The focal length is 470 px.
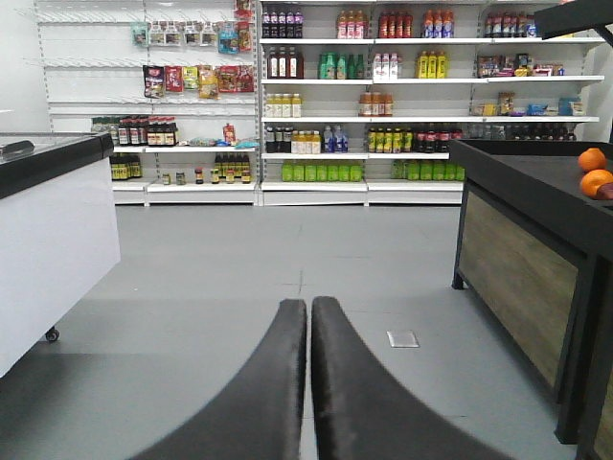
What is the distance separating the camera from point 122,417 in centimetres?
151.1

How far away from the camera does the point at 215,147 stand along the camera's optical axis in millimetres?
3929

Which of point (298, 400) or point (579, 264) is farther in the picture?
point (579, 264)

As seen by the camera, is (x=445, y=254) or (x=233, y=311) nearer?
(x=233, y=311)

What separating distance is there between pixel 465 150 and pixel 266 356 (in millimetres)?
2079

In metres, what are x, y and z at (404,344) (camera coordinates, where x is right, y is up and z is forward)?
(0.408, -0.524, 1.924)

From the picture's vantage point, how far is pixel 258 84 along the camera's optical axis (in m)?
4.006

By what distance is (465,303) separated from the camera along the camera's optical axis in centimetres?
226.1

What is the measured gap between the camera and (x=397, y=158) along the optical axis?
4.049 meters

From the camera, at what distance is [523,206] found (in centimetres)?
148.6

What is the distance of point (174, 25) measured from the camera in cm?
390.7

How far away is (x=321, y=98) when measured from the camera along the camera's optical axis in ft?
13.266

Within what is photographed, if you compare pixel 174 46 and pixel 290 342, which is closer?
pixel 290 342

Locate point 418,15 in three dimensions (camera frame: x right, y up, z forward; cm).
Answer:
(91.6, 159.4, 382.8)

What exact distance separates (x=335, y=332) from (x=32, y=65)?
14.965ft

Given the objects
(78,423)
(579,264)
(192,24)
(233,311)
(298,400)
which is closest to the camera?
(298,400)

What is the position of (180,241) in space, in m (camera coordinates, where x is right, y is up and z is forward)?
(-0.801, -0.171, 3.101)

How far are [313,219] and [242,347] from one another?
5.830ft

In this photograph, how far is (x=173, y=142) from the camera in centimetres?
391.8

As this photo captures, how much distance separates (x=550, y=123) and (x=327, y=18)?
2014 millimetres

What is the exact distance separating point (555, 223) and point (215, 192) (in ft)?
9.775

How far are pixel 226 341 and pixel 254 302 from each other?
1.171 feet

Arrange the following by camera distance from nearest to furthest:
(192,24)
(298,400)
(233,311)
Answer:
1. (298,400)
2. (233,311)
3. (192,24)
